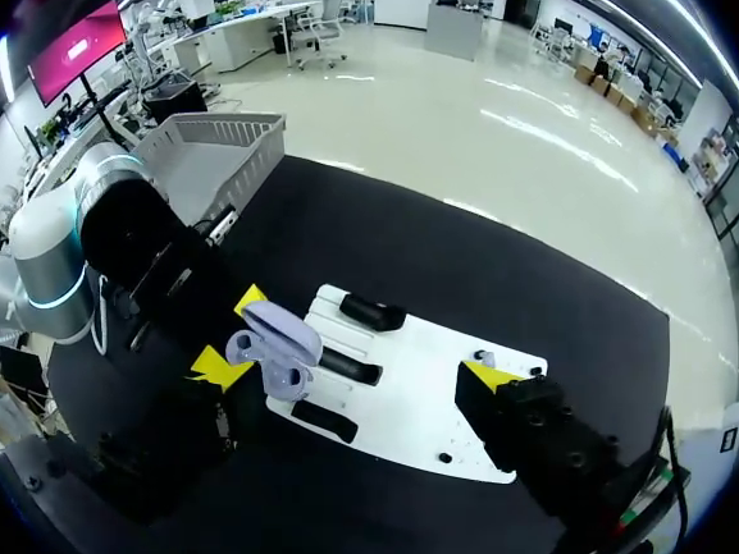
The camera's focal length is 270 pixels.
Input: Measure how much further back the point at (506, 131) is relative to the point at (486, 330).
A) 211.8 cm B) 146.3 cm
Output: B
Input: Taking 43 cm as the threshold, is the point at (322, 406) beyond it from the camera?
A) Yes B) No
Output: B
Input: If I drew a straight line from the point at (416, 124) to the point at (486, 330), how long would it be?
A) 186.0 cm B) 114.1 cm C) 303.4 cm
Output: A
Input: Would you say the point at (416, 124) lies more than 90 cm from where the camera is?
A) No B) Yes
Output: B
